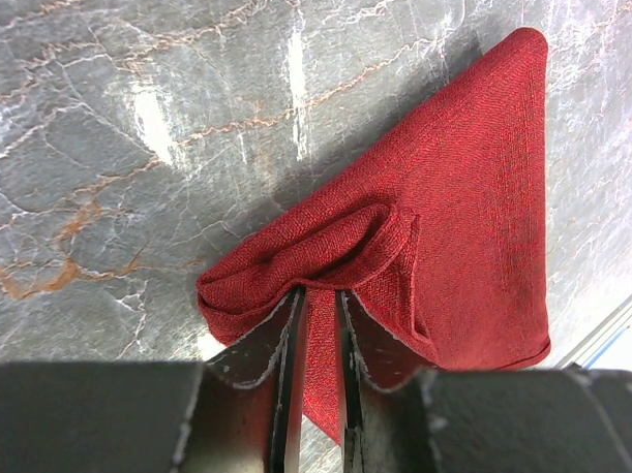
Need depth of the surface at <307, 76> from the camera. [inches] Maybe 5.0 in.
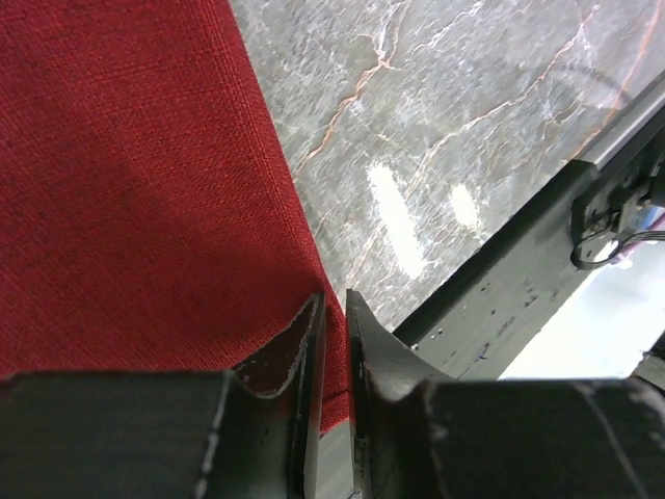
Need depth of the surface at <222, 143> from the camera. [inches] Maybe 4.2 in.
